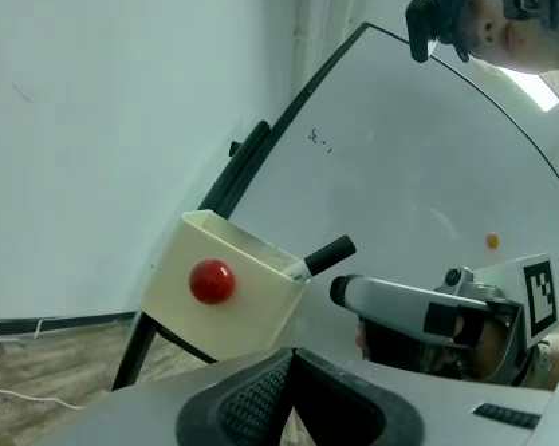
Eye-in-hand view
What's the distance to the spot at x=189, y=216 from the camera position?
A. 14 inches
B. 26 inches
C. 7 inches
C.
Order the spot at x=416, y=356 and the spot at x=398, y=178 by distance to the camera: which is closest?
A. the spot at x=416, y=356
B. the spot at x=398, y=178
A.
I want to know how far the spot at x=398, y=178 is from the spot at x=189, y=216.
A. 18 inches
B. 12 inches
B.
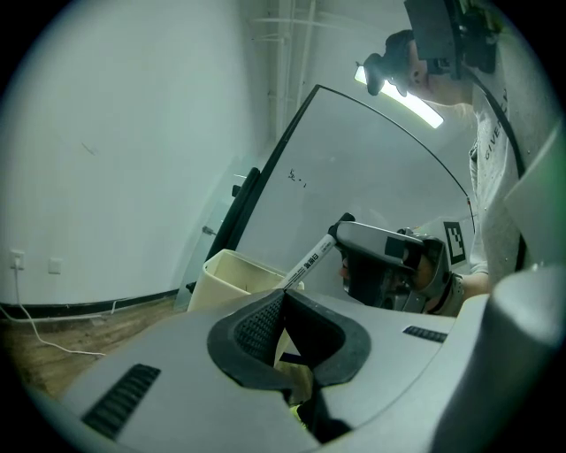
What's the distance to the spot at x=219, y=113 from the camera position?
A. 193 inches
B. 98 inches
C. 50 inches
D. 379 inches
C.
Order the spot at x=309, y=184 and the spot at x=359, y=293 by distance to the camera: which is closest?
A. the spot at x=359, y=293
B. the spot at x=309, y=184
A.
I want to know how far the spot at x=309, y=184 is from the spot at x=340, y=286.
A. 19 inches
B. 9 inches
B.
